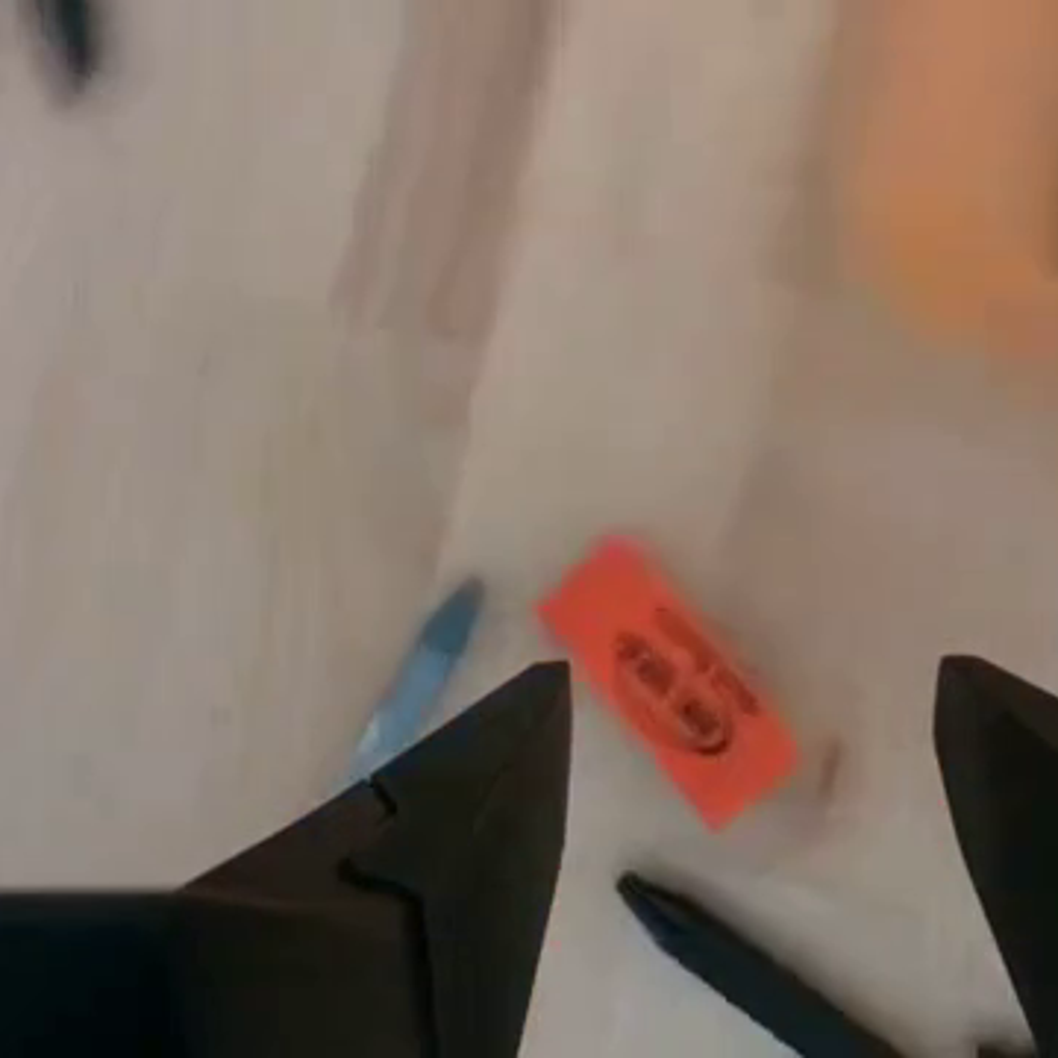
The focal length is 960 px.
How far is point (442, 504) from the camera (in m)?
0.162
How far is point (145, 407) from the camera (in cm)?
16.5
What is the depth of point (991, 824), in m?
0.091
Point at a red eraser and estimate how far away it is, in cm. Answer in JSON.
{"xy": [662, 677], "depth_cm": 16.1}
